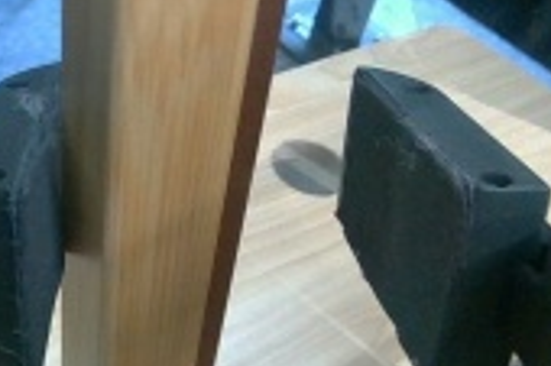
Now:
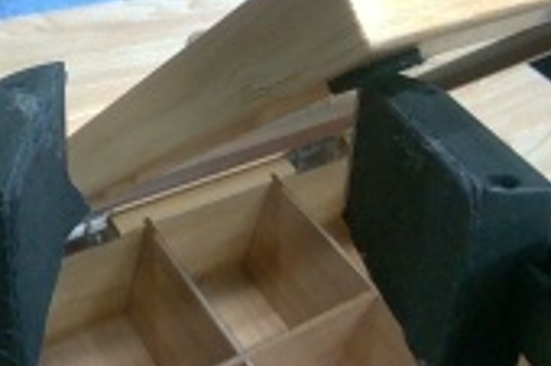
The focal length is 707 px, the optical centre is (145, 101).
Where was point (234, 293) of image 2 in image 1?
out of view
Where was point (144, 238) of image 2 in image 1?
out of view
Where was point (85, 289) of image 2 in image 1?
out of view
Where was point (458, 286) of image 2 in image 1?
on the gripper
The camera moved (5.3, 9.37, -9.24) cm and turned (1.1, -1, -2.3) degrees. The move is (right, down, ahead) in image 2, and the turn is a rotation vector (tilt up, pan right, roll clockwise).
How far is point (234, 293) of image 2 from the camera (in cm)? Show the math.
Match in image 1: out of view, so can't triangulate
Depth by eye ~ 35.6 cm
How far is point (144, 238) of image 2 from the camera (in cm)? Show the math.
Match in image 1: out of view, so can't triangulate
Depth by eye ~ 29.7 cm
